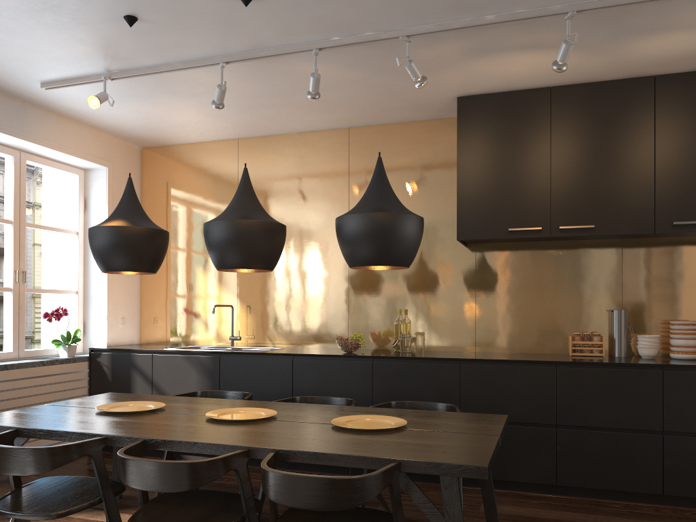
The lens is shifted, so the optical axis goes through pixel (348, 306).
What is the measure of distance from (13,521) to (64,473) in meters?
1.85

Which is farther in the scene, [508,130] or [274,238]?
[508,130]

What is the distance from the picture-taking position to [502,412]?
4.05 metres

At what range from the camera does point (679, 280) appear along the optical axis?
4348 millimetres

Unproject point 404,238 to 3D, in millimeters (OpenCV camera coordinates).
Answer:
(248, -298, 2632)

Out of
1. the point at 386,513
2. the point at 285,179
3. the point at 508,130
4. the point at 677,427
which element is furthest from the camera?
the point at 285,179

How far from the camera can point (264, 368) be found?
4626 millimetres

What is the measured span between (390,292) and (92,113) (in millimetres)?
2813

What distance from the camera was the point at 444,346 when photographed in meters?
4.89

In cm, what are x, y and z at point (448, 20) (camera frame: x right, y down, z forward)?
(54, -155, 325)

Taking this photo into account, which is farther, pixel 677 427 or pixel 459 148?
pixel 459 148

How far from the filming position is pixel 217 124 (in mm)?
5103

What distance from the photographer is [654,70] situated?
392 cm

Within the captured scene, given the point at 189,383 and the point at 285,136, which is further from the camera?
the point at 285,136

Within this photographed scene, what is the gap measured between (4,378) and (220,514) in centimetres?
282

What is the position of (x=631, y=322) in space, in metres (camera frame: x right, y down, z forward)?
(2.10, 0.12, 4.45)

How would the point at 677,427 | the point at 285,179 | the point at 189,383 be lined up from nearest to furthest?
the point at 677,427
the point at 189,383
the point at 285,179

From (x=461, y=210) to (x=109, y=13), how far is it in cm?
256

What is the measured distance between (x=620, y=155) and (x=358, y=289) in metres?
2.23

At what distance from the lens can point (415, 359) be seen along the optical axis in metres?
4.27

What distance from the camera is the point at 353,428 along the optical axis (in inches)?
107

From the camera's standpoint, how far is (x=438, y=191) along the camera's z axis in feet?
16.1

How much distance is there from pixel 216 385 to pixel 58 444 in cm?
139
